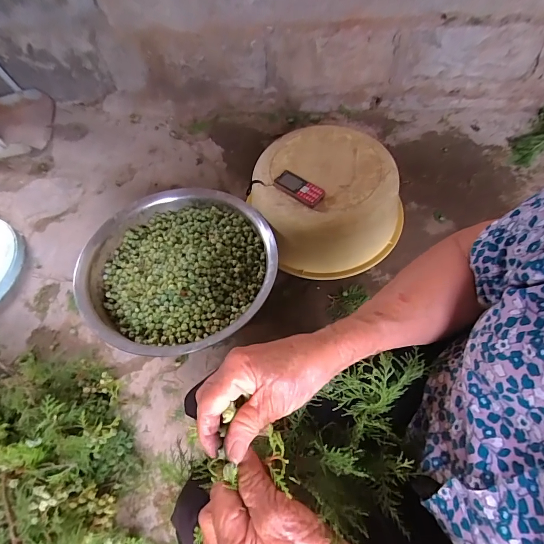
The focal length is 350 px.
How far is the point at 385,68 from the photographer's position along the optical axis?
3.468ft

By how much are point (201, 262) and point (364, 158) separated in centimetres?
47.3

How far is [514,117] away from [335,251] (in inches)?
29.45

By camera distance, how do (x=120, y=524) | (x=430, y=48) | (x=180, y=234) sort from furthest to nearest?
(x=430, y=48)
(x=180, y=234)
(x=120, y=524)

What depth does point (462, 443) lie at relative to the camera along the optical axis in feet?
0.902

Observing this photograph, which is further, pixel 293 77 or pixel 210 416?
pixel 293 77

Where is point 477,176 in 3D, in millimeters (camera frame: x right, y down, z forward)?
(593, -275, 999)

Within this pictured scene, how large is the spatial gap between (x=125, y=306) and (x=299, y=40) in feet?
3.037

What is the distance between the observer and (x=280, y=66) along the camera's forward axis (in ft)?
3.743

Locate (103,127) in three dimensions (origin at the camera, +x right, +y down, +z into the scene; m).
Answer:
(-0.621, -0.532, 1.275)

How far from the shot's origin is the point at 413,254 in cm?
91.3

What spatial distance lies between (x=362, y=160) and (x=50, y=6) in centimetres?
123.6

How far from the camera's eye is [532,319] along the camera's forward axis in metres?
0.244

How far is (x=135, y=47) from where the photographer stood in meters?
1.199

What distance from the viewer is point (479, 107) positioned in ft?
3.508

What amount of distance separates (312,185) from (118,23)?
930 millimetres

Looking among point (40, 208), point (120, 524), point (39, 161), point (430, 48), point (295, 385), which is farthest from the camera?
point (39, 161)

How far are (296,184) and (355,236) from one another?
0.616 feet

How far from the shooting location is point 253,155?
47.23 inches

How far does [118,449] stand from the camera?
2.373 feet

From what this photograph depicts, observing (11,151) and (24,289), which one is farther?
(11,151)

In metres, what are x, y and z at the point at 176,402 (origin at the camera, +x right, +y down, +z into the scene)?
(-0.220, 0.299, 0.793)

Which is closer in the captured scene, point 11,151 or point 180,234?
point 180,234
